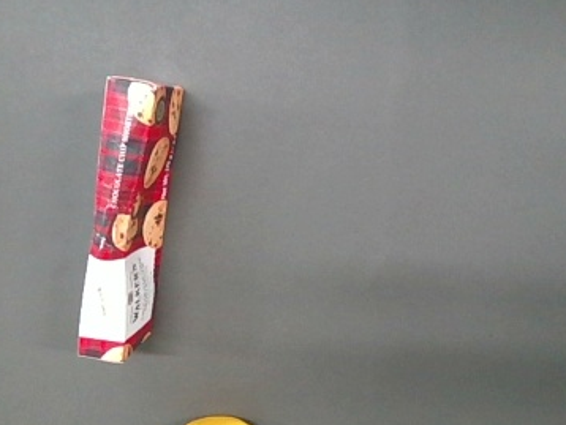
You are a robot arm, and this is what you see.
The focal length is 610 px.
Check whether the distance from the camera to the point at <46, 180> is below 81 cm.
yes

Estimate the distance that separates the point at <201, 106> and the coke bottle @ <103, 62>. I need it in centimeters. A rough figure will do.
not in this picture

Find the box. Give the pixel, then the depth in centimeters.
<128, 218>, 49 cm

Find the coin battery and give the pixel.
can't see any coin battery

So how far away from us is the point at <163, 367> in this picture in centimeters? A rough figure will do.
approx. 58 cm

